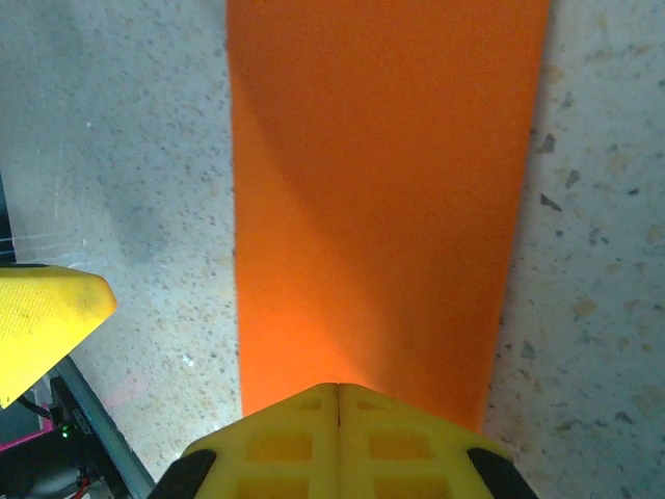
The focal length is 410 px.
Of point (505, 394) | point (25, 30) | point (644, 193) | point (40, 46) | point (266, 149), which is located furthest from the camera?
point (25, 30)

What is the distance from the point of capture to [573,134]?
6.7 centimetres

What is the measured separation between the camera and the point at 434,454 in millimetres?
62

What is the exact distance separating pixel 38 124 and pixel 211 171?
0.272 m

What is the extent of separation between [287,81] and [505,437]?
0.340 ft

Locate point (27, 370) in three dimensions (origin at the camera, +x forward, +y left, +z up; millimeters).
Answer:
(159, 121, -46)

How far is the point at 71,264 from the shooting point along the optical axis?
0.330m

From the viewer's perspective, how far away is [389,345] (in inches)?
4.07

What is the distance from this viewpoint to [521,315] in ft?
0.259

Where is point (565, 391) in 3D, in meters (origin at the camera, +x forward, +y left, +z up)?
(0.075, -0.043, -0.026)

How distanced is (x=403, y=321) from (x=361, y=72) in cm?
6.0

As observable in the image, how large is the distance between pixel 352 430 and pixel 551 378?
1.56 inches

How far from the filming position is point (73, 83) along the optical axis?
0.808 ft

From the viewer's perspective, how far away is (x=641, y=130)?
0.061 meters

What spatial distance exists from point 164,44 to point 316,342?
0.427 feet

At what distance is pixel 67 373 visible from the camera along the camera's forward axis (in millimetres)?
425

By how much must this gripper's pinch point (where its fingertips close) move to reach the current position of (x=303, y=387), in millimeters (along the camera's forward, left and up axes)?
(39, 11, -9)

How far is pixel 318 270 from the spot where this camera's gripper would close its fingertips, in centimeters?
3.9

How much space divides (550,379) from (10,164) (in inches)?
22.23

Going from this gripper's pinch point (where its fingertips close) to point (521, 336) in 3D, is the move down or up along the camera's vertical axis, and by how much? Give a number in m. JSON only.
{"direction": "up", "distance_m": 0.018}

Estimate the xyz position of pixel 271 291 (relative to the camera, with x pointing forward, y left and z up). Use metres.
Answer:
(0.135, 0.021, -0.013)

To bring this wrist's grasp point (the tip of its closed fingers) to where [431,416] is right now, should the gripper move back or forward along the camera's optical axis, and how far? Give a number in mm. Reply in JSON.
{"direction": "back", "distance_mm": 20}

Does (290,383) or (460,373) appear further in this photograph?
(290,383)

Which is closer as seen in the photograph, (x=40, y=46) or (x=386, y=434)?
(x=386, y=434)

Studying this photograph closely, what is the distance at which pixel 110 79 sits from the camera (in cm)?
20.4

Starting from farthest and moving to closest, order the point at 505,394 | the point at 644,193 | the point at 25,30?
the point at 25,30 → the point at 505,394 → the point at 644,193

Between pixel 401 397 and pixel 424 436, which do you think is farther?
pixel 401 397
